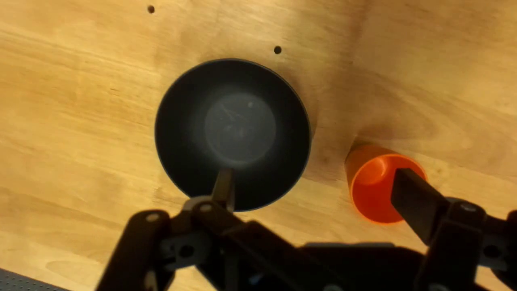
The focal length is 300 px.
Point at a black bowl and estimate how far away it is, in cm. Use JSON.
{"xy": [232, 120], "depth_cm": 38.1}
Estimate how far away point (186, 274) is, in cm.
45.6
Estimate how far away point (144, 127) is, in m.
0.398
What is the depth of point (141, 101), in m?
0.389
